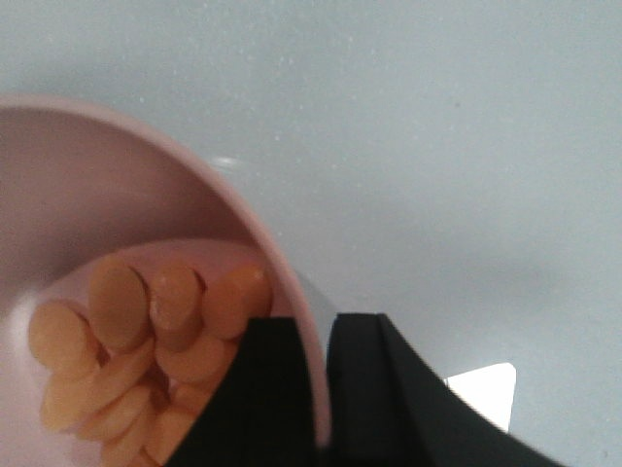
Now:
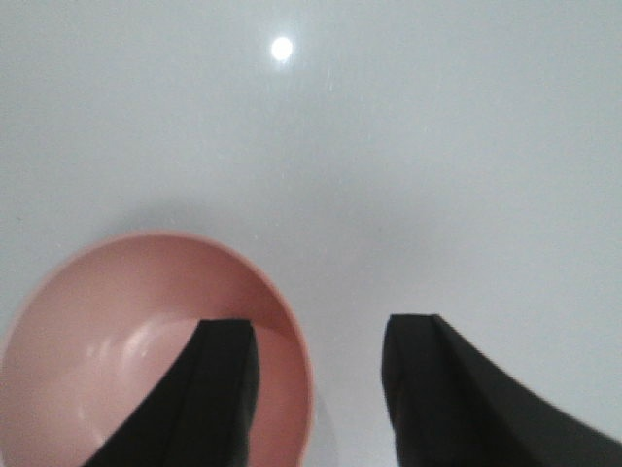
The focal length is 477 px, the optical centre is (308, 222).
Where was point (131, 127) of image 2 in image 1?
out of view
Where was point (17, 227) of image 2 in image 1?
out of view
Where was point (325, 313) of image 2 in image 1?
[386, 263]
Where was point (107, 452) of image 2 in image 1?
on the gripper
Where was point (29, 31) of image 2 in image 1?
out of view
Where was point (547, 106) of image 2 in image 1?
out of view
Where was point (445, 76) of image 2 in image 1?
out of view
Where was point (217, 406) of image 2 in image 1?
on the gripper
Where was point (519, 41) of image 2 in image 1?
out of view
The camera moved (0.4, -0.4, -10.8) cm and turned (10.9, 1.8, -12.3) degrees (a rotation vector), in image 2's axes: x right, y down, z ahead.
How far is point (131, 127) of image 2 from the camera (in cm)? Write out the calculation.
In image 1: out of view, so can't triangulate
Estimated depth ≈ 26.8 cm
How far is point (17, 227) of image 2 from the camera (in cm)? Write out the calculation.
In image 1: out of view, so can't triangulate
Estimated depth ≈ 26.1 cm
